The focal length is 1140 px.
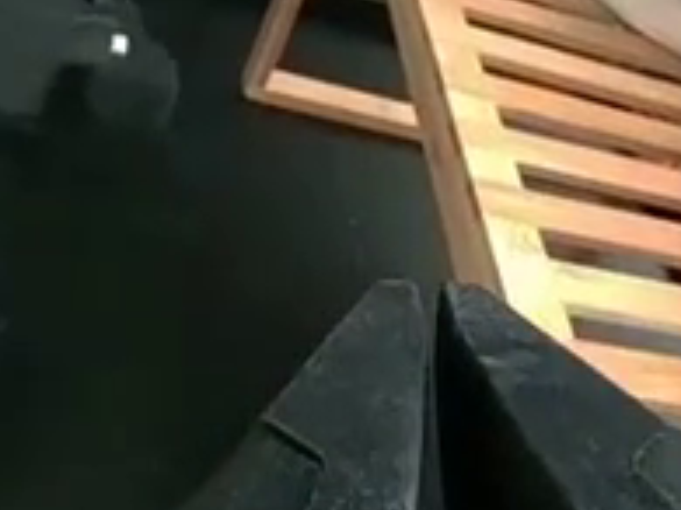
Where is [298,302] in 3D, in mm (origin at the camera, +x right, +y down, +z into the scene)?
(-18, 19, 494)

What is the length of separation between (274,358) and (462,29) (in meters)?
0.168

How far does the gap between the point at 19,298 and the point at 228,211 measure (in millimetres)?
117

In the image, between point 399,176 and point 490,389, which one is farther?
point 399,176

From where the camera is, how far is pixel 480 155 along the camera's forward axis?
0.307 metres

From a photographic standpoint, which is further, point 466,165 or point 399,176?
point 399,176

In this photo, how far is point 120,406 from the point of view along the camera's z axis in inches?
16.45

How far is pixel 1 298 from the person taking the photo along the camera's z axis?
433mm

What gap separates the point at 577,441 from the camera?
0.243 ft

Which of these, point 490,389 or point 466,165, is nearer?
point 490,389

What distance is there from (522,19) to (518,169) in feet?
0.300

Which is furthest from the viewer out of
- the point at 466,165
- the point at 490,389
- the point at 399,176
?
the point at 399,176

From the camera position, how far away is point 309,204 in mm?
546

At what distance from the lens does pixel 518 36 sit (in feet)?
1.262

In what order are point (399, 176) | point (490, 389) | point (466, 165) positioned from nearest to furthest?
1. point (490, 389)
2. point (466, 165)
3. point (399, 176)

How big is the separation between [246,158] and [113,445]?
7.48 inches

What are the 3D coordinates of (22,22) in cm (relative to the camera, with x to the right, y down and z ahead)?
(-7.8, -5.7, 27.7)

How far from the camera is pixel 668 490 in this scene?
0.068 meters

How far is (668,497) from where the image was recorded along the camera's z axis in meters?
0.067

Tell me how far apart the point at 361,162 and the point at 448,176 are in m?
0.281

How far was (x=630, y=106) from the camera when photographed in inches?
14.71

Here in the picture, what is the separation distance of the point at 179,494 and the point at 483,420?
0.333 meters

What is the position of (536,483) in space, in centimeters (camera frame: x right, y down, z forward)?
(1.2, 1.4, 7.1)
